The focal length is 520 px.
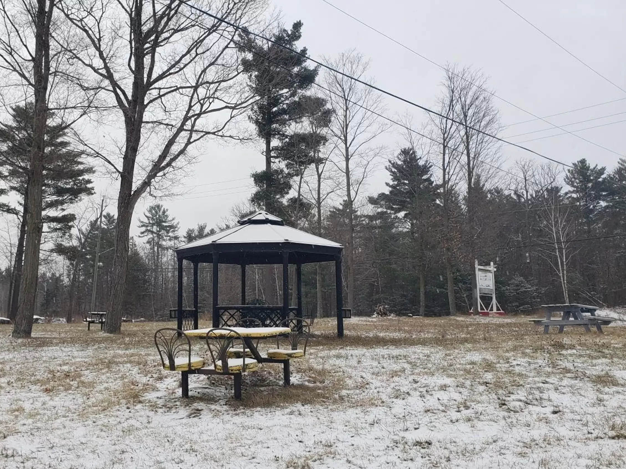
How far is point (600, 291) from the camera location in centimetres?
3321

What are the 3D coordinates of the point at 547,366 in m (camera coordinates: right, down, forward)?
(2.99, 1.69, 6.85)

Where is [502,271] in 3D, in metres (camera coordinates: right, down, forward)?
(12.16, 2.39, 34.19)

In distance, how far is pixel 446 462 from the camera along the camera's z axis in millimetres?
3566

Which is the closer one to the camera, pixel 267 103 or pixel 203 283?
pixel 267 103

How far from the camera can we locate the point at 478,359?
7.64 metres

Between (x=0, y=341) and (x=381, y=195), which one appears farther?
(x=381, y=195)

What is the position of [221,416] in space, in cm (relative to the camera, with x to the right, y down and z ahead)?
(-83, 165, 463)

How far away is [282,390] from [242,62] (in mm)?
11022

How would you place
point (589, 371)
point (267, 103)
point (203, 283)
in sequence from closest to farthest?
1. point (589, 371)
2. point (267, 103)
3. point (203, 283)

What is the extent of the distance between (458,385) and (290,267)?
23.9m

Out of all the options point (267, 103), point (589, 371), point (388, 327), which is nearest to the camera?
point (589, 371)

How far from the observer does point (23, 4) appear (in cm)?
1156

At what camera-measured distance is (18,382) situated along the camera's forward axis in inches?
242

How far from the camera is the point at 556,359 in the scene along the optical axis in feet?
24.4

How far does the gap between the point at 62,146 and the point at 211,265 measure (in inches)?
1304

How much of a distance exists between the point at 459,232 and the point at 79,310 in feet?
99.1

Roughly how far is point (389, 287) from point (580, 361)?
29.9 meters

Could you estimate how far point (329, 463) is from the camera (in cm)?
353

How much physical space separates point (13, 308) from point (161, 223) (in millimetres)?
21059

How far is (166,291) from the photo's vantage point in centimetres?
4381

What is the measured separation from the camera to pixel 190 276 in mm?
47382

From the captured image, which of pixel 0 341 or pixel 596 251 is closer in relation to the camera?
pixel 0 341
